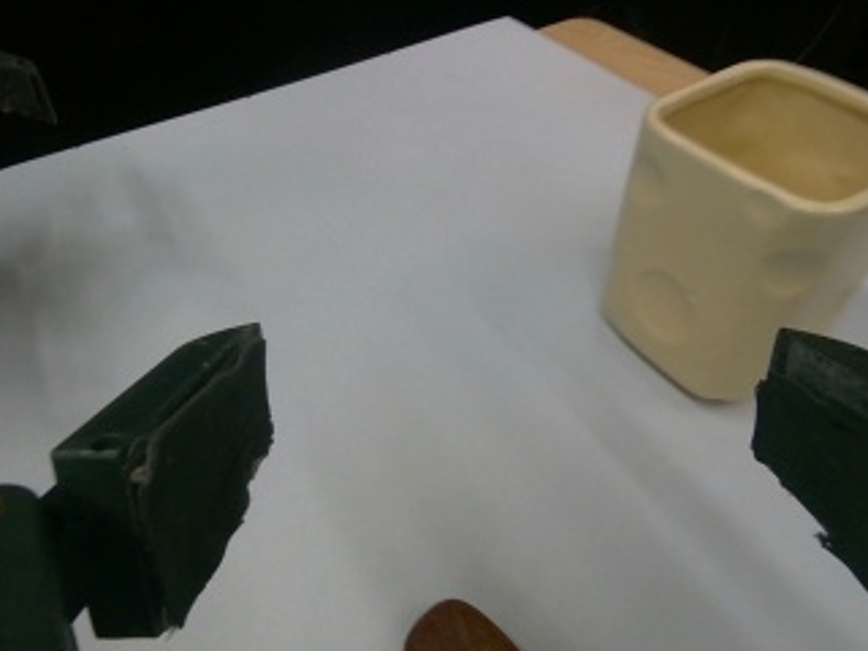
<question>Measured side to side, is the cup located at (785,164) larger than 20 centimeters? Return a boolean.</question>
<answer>False</answer>
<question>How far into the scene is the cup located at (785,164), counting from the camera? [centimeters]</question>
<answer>24.8 centimeters</answer>
